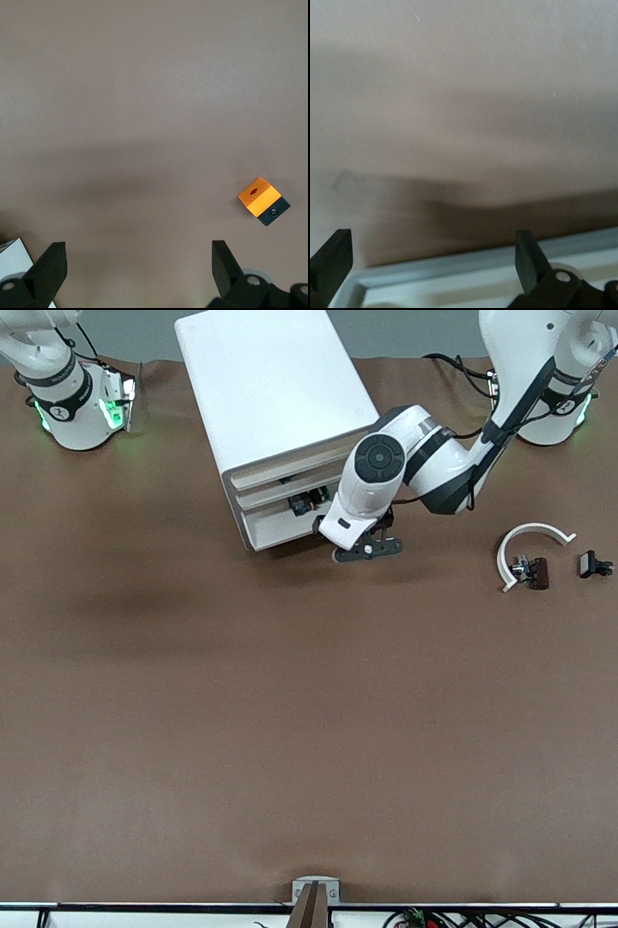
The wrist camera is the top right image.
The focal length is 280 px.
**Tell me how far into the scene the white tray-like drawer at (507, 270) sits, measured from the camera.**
roughly 20.4 centimetres

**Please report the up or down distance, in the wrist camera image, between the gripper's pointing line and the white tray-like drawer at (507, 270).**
3.7 centimetres down

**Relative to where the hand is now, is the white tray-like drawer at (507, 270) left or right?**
right

